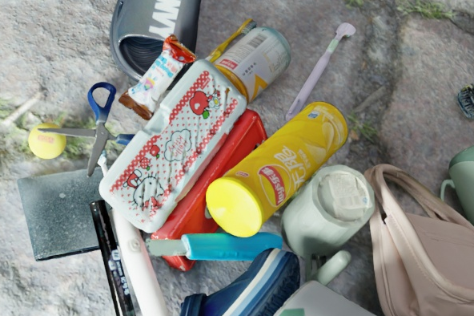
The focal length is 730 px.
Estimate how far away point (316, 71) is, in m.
0.990
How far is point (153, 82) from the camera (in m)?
0.866
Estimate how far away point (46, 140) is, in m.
0.803
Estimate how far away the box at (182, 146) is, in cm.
81.6
